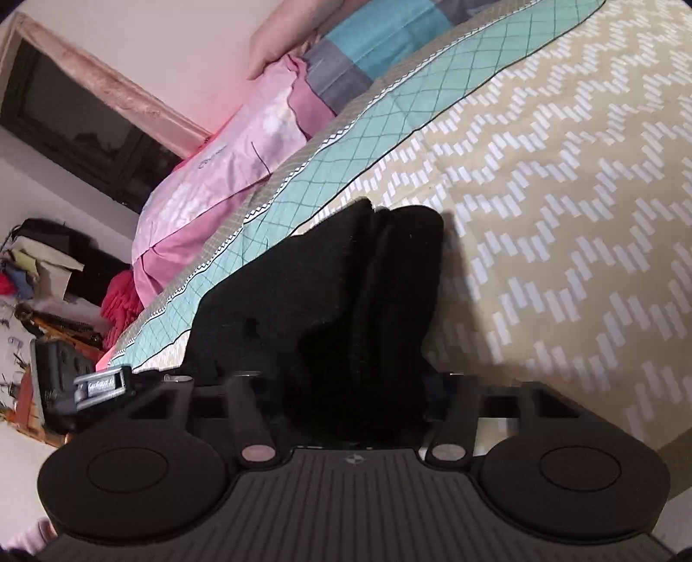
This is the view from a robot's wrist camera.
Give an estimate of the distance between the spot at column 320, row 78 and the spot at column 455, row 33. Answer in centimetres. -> 49.5cm
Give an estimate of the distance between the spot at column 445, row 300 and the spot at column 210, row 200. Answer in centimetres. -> 88.2cm
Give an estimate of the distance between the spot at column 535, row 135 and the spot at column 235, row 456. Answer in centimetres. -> 20.4cm
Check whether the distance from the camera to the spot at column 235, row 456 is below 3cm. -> no
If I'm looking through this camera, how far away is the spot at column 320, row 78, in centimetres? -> 66.0cm
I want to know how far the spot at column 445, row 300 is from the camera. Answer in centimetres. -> 15.3cm
